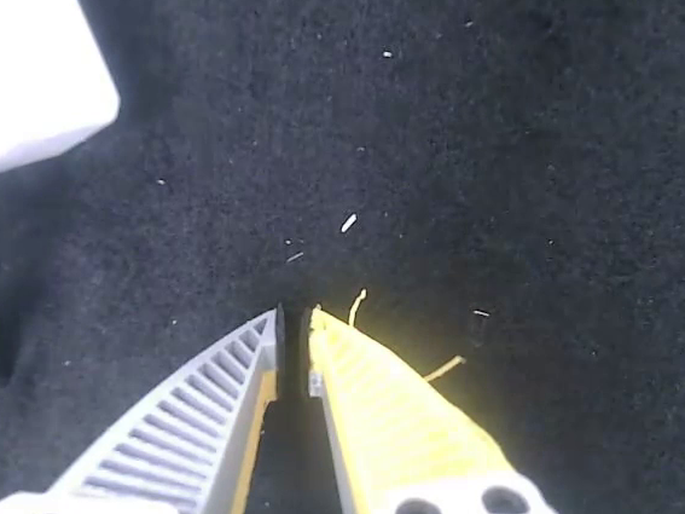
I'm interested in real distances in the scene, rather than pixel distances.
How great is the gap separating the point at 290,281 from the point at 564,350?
77mm

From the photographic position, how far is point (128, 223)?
0.447ft

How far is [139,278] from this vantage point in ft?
0.45

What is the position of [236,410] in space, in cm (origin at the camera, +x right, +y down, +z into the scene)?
(-1.9, 2.7, 9.7)

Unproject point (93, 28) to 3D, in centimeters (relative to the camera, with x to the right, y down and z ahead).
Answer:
(-5.9, -5.4, 12.9)

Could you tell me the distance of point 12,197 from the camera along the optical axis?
13.1 centimetres

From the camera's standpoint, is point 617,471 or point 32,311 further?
point 617,471

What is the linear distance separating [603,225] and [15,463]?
16.4 cm

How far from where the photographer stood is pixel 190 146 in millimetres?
136

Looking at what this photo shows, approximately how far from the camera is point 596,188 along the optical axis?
0.15m

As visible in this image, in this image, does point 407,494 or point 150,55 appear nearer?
point 407,494

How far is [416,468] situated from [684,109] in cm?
12.7

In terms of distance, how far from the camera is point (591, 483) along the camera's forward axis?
0.514 feet

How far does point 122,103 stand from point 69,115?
0.041 ft

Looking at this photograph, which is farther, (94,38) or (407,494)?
(94,38)

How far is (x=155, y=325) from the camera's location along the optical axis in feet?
0.46

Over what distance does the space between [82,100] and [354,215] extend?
70 mm

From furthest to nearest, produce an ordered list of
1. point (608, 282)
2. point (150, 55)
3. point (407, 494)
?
point (608, 282)
point (150, 55)
point (407, 494)

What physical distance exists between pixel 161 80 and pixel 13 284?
0.200ft

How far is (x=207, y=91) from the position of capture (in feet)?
0.44

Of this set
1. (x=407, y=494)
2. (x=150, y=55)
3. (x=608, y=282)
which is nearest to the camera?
(x=407, y=494)

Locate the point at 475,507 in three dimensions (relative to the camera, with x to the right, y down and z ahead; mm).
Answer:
(18, 33, 74)

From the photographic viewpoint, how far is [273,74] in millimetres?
136
